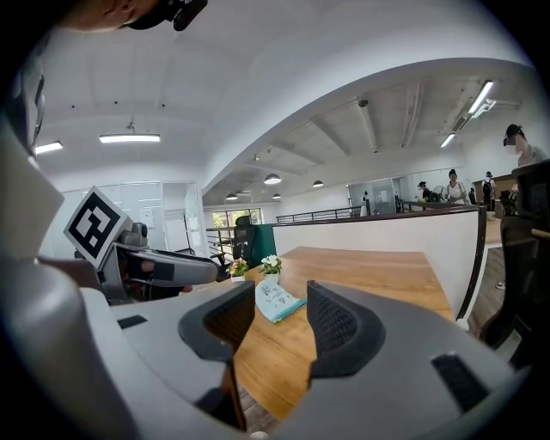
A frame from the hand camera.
Question: Identify the one closer to the camera: the spot at pixel (161,222) or the spot at pixel (310,185).
Answer: The spot at pixel (161,222).

Question: From the camera, how far is the spot at pixel (365,189) (metres)?
Answer: 5.13 m.

Question: Tell me if the spot at pixel (210,117) is nearer to the camera than 1.3 m. True or false?
Answer: False.

Question: I'd like the distance from the camera to the spot at pixel (235,180). In metres, please.
Answer: 5.50 m.

Question: Say how much deeper the spot at pixel (174,142) sits than the spot at pixel (271,298). In metres, please.
Answer: 2.15 m.

